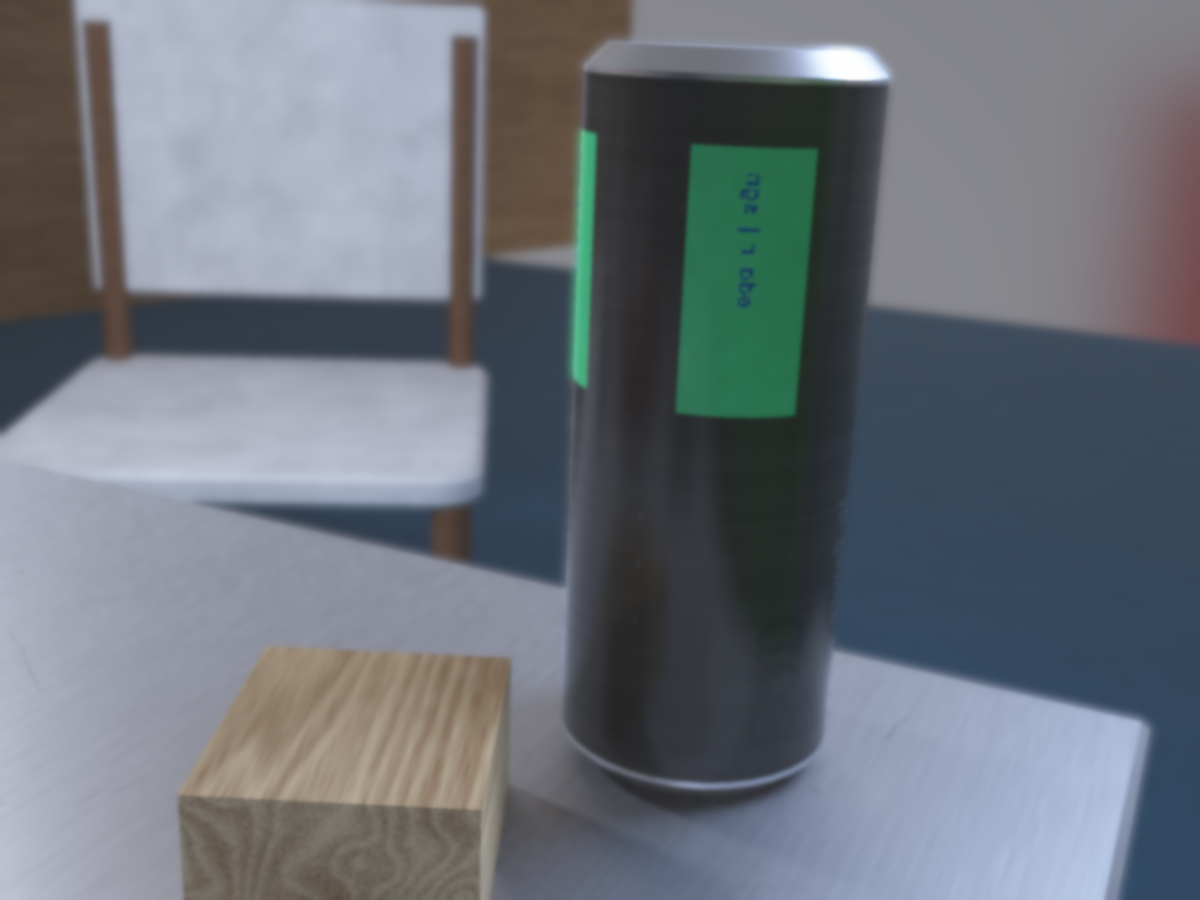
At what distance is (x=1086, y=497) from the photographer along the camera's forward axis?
103.91 inches

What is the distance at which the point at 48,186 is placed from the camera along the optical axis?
372.5cm

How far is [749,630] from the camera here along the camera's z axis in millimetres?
240

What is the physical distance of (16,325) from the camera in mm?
3676

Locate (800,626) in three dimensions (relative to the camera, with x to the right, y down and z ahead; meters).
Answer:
(0.036, 0.032, 0.245)

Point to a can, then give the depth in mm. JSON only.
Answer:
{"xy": [714, 402], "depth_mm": 227}

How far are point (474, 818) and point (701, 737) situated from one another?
5.9 cm

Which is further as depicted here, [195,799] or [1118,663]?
[1118,663]

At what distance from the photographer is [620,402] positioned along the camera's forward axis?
234 millimetres

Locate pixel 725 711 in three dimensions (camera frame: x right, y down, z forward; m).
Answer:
(0.023, 0.047, 0.244)

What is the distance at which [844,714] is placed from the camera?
0.940 feet

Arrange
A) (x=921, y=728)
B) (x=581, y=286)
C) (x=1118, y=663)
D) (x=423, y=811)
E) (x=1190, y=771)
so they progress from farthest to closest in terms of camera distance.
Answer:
(x=1118, y=663) > (x=1190, y=771) > (x=921, y=728) > (x=581, y=286) > (x=423, y=811)

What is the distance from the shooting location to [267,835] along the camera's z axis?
201 mm

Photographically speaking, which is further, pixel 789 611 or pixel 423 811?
pixel 789 611

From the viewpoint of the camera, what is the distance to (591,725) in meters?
0.26

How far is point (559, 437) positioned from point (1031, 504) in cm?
96.3

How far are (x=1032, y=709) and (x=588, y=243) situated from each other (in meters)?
0.14

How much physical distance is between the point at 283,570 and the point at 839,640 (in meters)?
1.69
